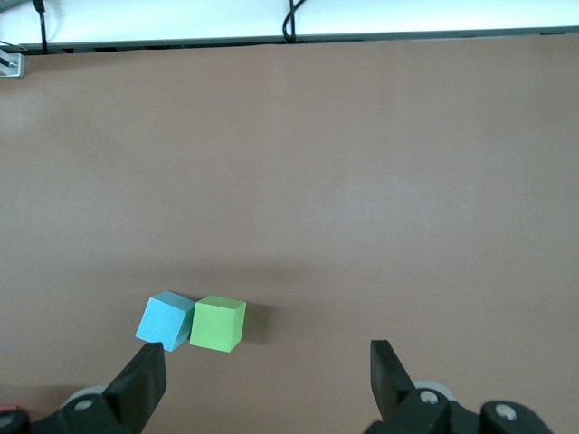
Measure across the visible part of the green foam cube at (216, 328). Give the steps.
True size ≈ 7.3 cm
Opposite edges: (213, 349), (222, 298)
Apparent size = √((222 - 213)² + (349 - 298)²) = 52 px
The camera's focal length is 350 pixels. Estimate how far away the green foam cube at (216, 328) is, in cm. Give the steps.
Depth = focal length × true size / apparent size = 350 × 7.3 / 52 = 49.1 cm
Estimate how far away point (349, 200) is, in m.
0.54
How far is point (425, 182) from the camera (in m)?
0.53
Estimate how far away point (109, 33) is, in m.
0.59
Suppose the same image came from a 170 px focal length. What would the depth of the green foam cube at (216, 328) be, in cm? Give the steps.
Depth = focal length × true size / apparent size = 170 × 7.3 / 52 = 23.9 cm
